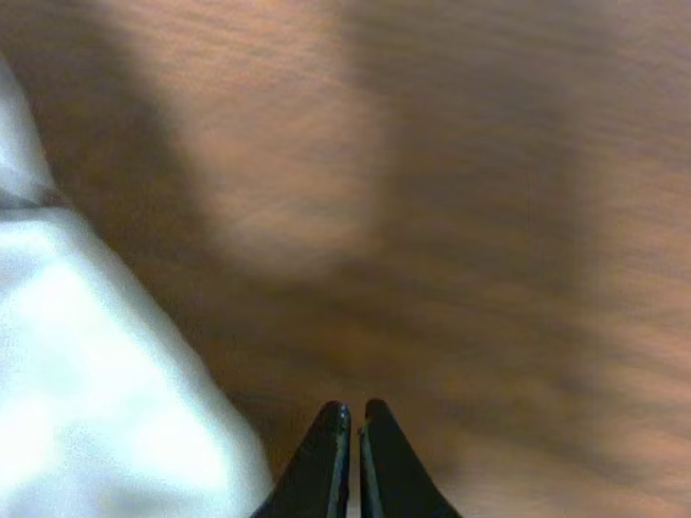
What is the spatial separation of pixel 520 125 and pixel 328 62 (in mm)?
51

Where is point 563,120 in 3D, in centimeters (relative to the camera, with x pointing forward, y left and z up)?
(11.8, -5.5, 3.5)

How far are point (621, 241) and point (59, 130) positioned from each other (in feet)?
0.464

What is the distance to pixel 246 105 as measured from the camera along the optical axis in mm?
116

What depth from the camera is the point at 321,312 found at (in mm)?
111

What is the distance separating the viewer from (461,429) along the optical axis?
0.359 feet

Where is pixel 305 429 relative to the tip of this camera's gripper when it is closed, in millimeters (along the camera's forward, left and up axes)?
(13, 8, -6)

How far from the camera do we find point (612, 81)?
0.120 metres

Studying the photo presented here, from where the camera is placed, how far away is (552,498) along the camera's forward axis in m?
0.108

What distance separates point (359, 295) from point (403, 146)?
0.039 m

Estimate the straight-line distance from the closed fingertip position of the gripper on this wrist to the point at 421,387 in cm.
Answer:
2.4

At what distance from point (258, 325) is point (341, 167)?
0.043 metres

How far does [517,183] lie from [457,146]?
0.018 m

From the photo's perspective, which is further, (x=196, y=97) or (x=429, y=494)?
(x=196, y=97)

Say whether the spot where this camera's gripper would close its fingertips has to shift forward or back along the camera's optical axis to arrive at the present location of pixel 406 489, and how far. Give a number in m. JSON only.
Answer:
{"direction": "back", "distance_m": 0.034}

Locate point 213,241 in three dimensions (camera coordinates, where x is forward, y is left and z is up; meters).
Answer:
(0.112, 0.032, 0.004)

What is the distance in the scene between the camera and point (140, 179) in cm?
11.3

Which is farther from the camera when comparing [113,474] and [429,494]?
[113,474]

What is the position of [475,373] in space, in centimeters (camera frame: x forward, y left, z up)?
(11.1, -3.1, -2.7)

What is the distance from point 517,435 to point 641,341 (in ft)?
0.125

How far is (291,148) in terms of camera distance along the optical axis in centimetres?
11.5

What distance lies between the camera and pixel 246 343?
0.110 metres

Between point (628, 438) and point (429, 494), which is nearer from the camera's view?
point (429, 494)

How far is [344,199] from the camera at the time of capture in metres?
0.114

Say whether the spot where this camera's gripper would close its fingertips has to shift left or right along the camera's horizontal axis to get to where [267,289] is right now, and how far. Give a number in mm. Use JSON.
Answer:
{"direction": "left", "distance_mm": 18}
